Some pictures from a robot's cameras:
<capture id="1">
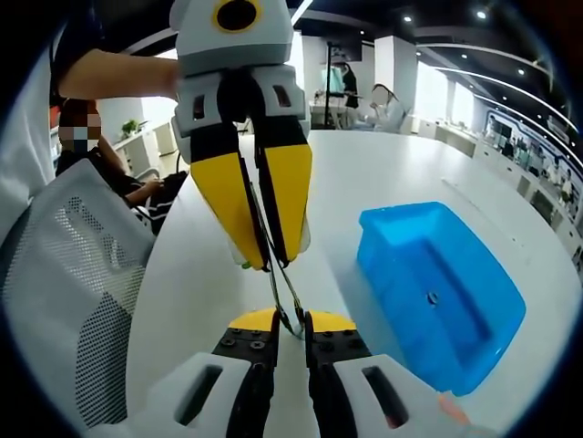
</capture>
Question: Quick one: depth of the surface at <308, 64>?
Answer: 299.3 cm

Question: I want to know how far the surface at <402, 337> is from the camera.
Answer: 10.9 cm

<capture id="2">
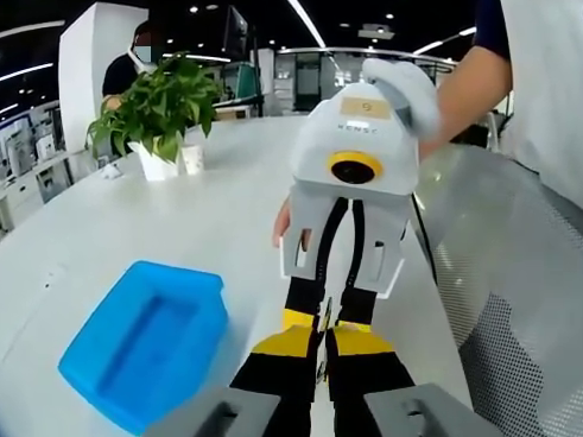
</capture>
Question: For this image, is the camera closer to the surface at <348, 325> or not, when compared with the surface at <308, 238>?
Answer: yes

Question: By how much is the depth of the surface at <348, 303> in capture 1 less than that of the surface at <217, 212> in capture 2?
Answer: 30.5 cm

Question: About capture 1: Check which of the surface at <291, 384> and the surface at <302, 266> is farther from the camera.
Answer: the surface at <302, 266>

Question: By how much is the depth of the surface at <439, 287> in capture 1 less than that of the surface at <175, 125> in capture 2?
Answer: 39.1 cm

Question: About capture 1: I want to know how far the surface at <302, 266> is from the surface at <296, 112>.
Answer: 13.7 cm

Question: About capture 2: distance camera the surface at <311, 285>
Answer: 15.6 cm

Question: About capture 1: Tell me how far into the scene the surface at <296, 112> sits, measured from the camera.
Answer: 8.8 cm

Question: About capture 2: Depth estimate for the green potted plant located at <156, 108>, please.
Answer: 45.9 cm

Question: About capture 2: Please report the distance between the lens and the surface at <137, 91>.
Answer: 49.0 cm

